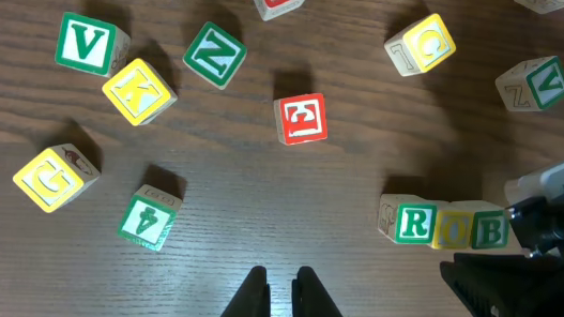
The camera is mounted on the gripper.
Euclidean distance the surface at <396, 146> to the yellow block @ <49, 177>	24 cm.
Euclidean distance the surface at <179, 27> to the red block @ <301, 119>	11 cm.
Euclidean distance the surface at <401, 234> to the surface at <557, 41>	21 cm.
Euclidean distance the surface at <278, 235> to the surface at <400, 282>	11 cm.
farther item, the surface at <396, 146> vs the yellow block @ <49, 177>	The surface at <396, 146>.
